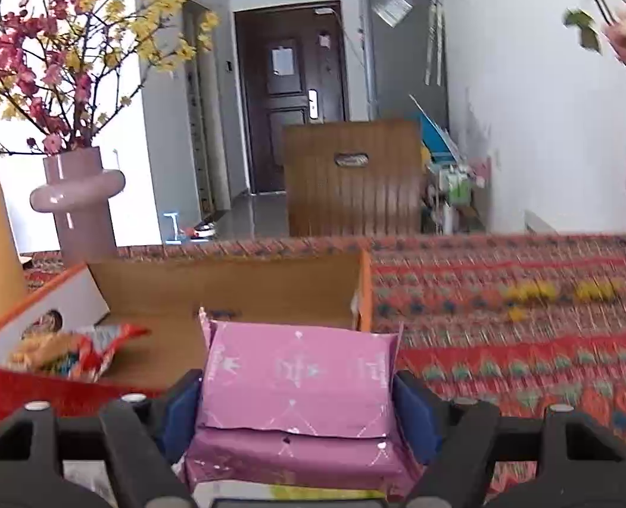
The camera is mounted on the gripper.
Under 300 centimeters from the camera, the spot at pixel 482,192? Yes
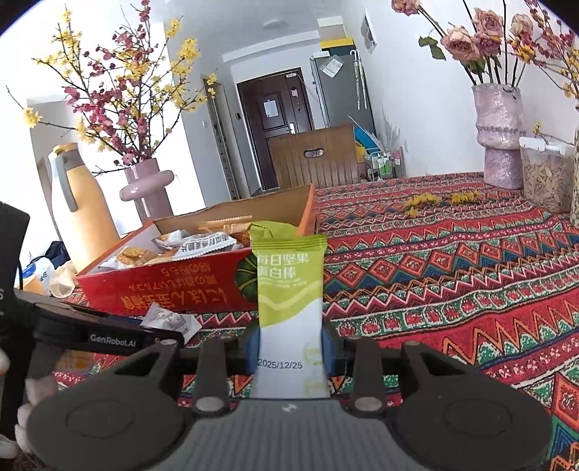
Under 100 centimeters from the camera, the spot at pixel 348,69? No
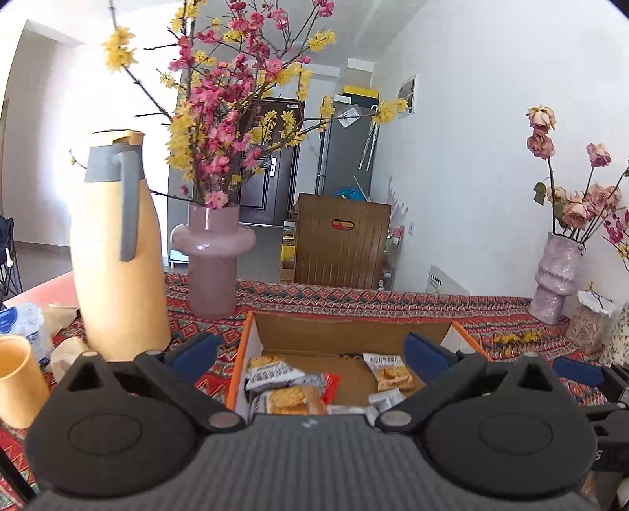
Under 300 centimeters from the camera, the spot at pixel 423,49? Yes
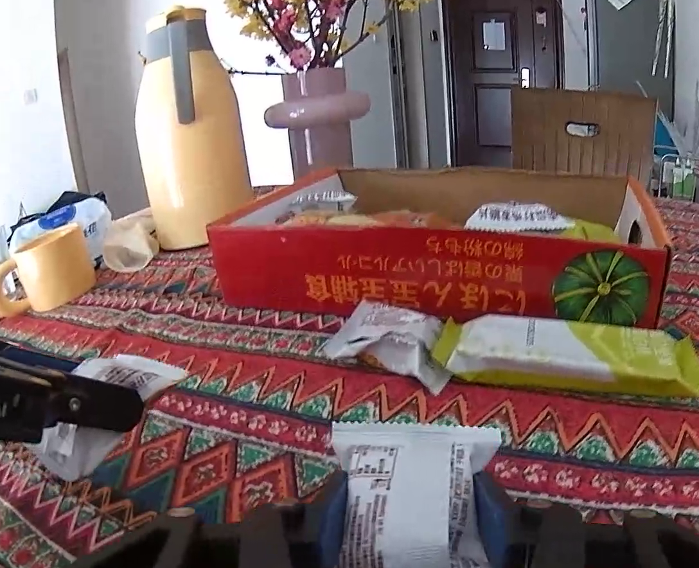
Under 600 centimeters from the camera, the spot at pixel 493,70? Yes
